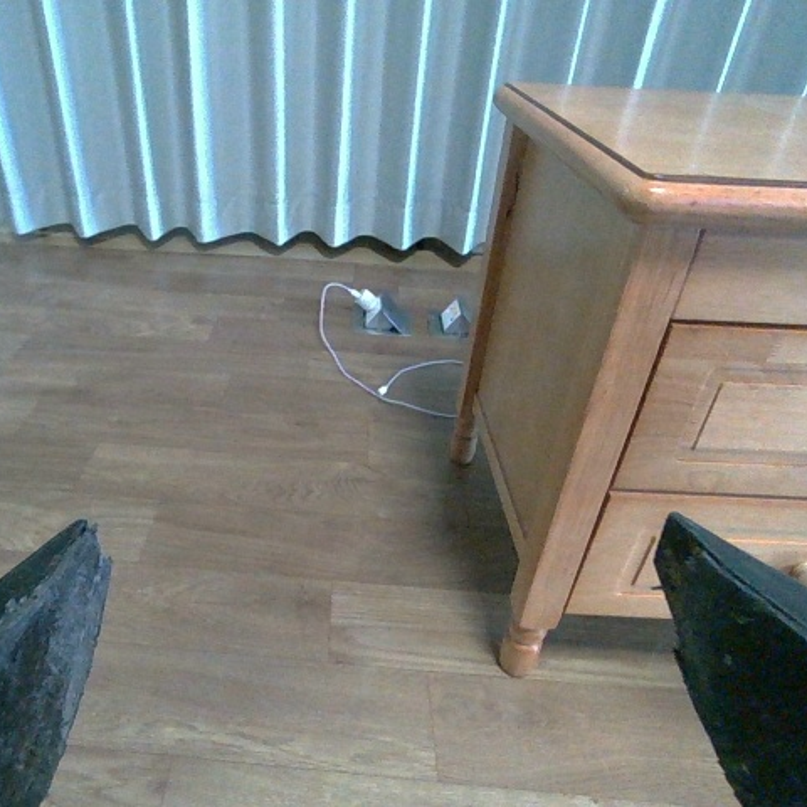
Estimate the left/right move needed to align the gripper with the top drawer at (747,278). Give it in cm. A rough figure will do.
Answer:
right 27 centimeters
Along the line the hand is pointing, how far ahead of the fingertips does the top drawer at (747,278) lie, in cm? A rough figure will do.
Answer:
about 33 centimeters
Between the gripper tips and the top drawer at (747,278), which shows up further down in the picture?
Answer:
the gripper tips
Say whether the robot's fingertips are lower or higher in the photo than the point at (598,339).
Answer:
lower
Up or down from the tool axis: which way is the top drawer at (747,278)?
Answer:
down
